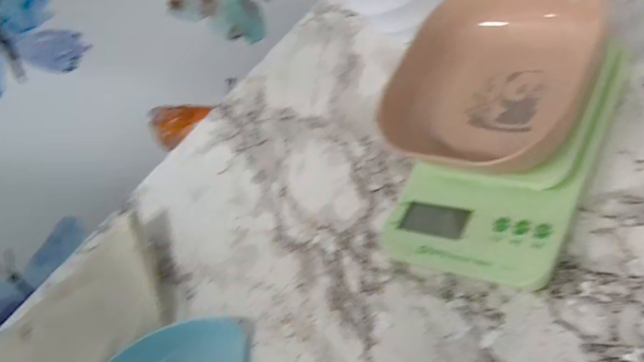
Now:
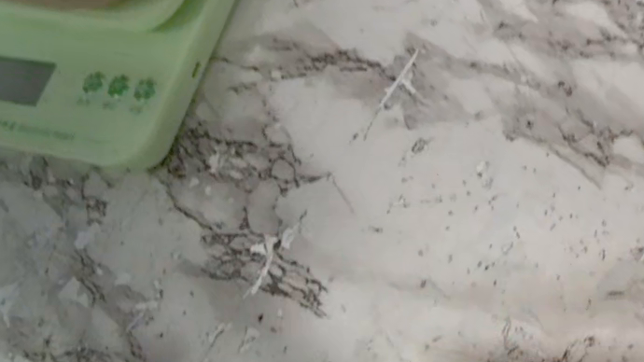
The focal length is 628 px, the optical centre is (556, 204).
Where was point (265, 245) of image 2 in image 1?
[634, 355]
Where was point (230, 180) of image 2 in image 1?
[599, 302]
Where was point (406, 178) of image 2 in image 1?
out of view
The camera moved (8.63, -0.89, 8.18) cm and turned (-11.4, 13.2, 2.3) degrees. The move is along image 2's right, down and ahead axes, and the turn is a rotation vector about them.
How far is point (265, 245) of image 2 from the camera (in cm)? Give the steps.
Same point in image 1: (634, 355)
Lens distortion: small, but non-square pixels can throw off triangulation
Depth ≈ 26.4 cm
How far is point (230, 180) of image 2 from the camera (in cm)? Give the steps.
Same point in image 1: (599, 302)
Lens distortion: small
Corrected for the turn = (599, 302) rotated by (11.4, -13.2, -2.3) degrees = (455, 177)
Disparity in x = 455 − 230 = 225 px
Pixels from centre = 455 − 556 = -101 px
Depth = (focal length × move right − pixels from centre × move ahead) / disparity = (628 × 8.63 − (-101) × 8.18) / 225 = (5419.64 − (-826.18)) / 225 = 6245.82 / 225 = 27.8 cm
